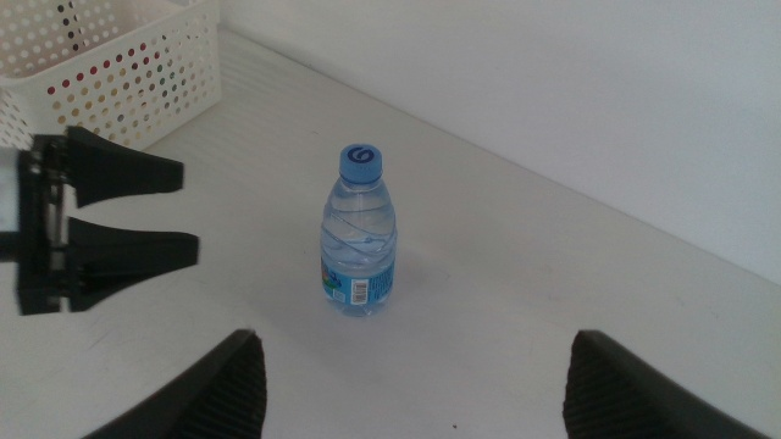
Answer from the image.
(1) Is the bottle narrow enough for a parallel gripper with a 40 mm stroke?
Options: No | Yes
Solution: No
(2) where is the bottle near (359, 215) relative to the blue label near (350, 290) in camera left/right, up/down, forward/back terms?
Options: 10 mm to the right, then 63 mm up, then 45 mm back | 10 mm to the right, then 63 mm down, then 45 mm back
Solution: 10 mm to the right, then 63 mm up, then 45 mm back
